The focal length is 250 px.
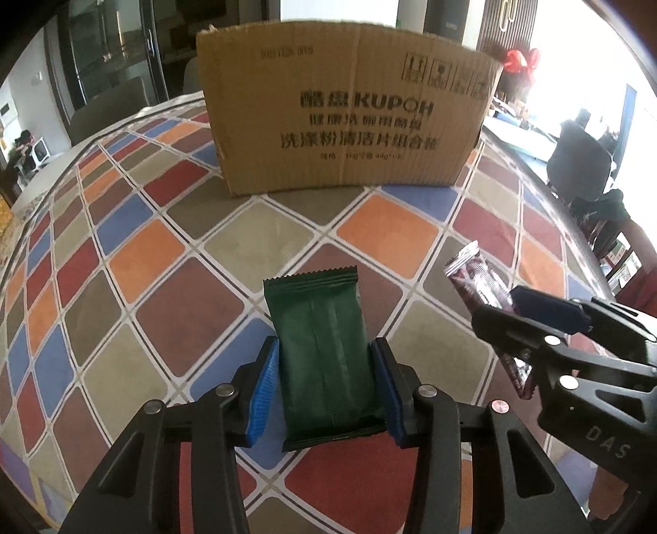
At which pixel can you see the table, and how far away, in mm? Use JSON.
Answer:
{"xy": [164, 255], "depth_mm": 177}

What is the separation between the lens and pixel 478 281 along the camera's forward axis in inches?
4.81

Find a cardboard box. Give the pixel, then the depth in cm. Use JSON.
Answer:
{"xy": [349, 119], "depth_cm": 16.0}

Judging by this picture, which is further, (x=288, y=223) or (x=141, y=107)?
(x=141, y=107)

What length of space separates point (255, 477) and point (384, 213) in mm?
213

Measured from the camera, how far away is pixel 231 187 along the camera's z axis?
7.81 inches

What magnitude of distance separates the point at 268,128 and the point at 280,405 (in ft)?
0.598

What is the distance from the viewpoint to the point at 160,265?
17.1 cm

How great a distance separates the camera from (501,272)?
0.178 metres

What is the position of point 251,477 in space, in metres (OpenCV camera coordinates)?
(-0.040, 0.106, 0.100)

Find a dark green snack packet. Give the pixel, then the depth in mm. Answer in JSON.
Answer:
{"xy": [327, 362], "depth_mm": 116}

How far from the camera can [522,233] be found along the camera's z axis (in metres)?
0.208

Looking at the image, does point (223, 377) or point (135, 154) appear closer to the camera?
point (223, 377)

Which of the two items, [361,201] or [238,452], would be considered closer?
[238,452]

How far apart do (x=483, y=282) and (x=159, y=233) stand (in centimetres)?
25.2

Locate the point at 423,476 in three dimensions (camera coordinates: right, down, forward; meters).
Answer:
(0.024, 0.048, 0.044)

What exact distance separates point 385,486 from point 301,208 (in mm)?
208

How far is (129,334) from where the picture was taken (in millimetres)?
139

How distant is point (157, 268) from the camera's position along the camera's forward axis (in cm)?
16.9

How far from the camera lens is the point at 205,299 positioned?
158mm
